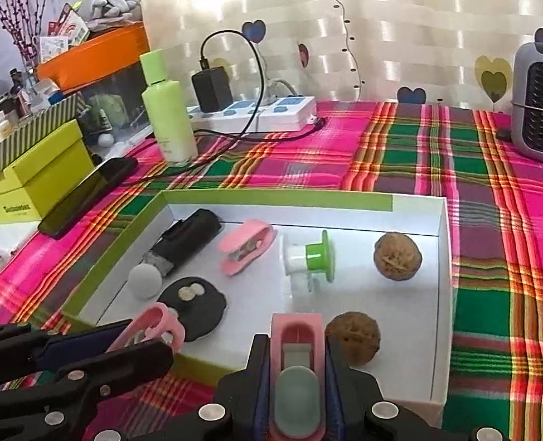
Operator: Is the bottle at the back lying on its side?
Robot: No, it is standing upright.
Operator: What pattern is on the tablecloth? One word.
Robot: Plaid
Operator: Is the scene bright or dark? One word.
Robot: Bright
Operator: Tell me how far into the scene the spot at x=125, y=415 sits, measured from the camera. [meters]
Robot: 0.171
